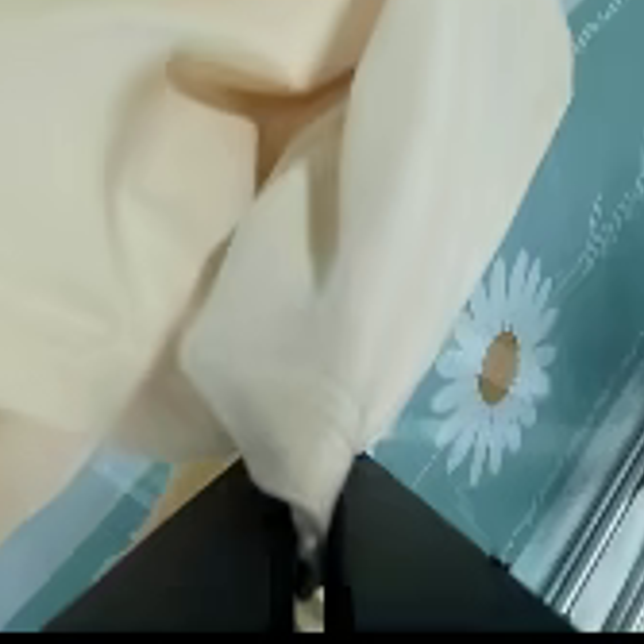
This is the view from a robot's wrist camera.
The range from the camera to pixel <638, 252> is fifty-nine centimetres.
Pixel <549, 206> appears at a camera distance of forty-nine centimetres.
The distance from the camera to pixel <9, 28> is twenty-four centimetres.
Given pixel <487, 291> and pixel <549, 472>, the farther one from the lens is pixel <549, 472>.
Looking through the camera, pixel <618, 472> is about sixty-four centimetres away.
The straight-line distance between pixel <25, 426> and pixel <549, 472> is thirty-seven centimetres.
The distance from the camera to pixel <25, 426> is twenty-seven centimetres.
